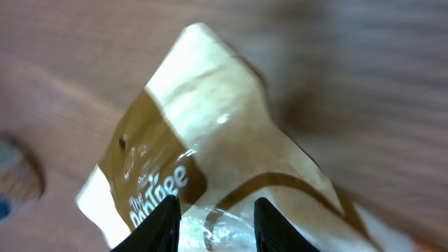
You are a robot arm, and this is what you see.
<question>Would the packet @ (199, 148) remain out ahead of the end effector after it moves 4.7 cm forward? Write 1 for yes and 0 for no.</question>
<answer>0</answer>
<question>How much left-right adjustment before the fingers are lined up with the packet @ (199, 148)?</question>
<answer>1.2 cm to the left</answer>
